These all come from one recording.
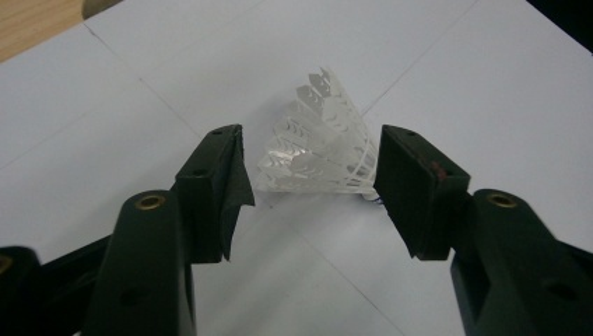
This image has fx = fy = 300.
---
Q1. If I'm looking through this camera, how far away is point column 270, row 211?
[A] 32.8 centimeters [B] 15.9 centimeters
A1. B

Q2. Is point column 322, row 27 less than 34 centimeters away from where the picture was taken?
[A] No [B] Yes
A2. B

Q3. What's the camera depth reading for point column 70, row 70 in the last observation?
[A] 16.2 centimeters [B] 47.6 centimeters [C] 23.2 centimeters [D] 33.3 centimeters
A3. A

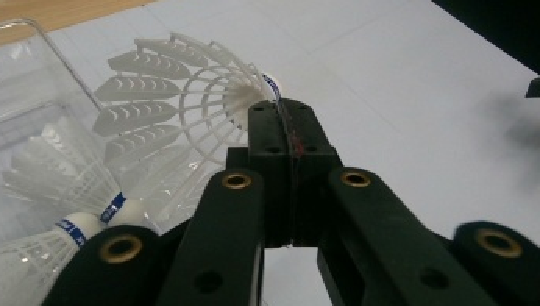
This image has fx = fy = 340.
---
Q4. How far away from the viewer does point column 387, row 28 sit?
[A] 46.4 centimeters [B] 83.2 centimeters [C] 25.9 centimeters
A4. A

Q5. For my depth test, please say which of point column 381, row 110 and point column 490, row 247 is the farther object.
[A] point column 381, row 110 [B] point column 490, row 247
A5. A

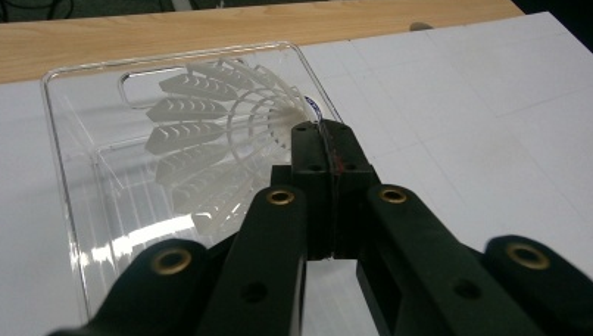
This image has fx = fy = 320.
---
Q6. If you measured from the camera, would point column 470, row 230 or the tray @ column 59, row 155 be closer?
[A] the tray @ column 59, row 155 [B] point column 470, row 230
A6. A

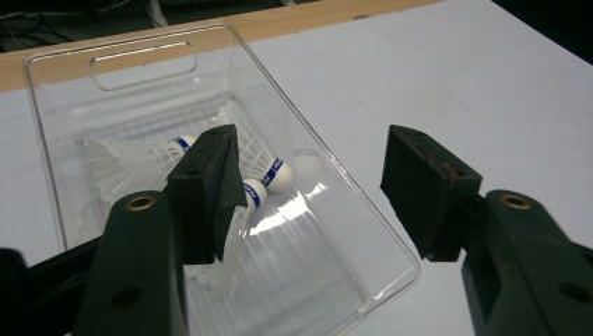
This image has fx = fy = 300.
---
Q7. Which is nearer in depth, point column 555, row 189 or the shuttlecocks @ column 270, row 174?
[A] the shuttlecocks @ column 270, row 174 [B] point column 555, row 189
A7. A

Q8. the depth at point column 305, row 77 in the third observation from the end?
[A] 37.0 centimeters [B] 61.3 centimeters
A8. A

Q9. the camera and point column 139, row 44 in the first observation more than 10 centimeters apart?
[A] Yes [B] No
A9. A

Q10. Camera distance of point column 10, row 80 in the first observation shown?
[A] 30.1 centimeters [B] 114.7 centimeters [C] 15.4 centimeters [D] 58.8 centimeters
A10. C

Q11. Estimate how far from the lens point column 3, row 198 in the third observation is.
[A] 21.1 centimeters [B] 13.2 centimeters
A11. A

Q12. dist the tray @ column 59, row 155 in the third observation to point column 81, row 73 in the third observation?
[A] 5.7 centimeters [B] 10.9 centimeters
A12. A

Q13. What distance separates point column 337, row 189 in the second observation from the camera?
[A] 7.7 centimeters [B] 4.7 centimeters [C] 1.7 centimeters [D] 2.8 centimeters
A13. A

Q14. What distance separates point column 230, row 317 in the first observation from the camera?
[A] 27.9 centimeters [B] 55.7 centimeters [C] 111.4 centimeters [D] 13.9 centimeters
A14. D

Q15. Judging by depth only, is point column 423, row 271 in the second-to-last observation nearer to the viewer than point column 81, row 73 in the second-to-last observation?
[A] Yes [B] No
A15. A

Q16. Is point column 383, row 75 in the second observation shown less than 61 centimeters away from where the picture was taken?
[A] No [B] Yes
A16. B

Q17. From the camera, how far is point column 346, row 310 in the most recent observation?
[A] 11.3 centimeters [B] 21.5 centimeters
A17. B

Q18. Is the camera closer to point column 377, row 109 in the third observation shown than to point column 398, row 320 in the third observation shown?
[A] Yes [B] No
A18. B

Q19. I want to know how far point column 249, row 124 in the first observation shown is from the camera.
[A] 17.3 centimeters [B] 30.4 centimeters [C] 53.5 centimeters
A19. A

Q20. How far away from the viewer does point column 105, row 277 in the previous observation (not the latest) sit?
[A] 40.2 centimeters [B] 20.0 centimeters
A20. B

